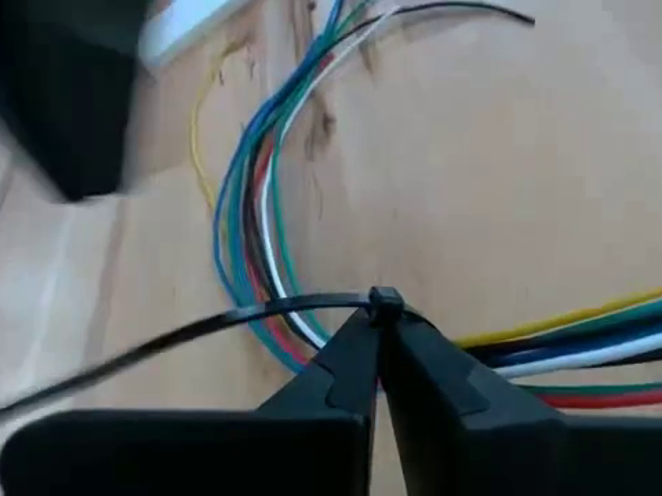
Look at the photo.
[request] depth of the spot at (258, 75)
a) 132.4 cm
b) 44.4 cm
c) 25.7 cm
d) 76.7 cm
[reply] c) 25.7 cm
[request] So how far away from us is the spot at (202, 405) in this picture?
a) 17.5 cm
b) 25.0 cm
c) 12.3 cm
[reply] a) 17.5 cm
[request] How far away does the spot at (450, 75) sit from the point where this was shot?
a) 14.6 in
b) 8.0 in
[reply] b) 8.0 in
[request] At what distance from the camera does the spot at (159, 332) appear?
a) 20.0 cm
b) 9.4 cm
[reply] a) 20.0 cm
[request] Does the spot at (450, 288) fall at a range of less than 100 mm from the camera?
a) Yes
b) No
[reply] b) No
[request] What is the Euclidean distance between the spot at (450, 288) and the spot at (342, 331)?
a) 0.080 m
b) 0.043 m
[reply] a) 0.080 m
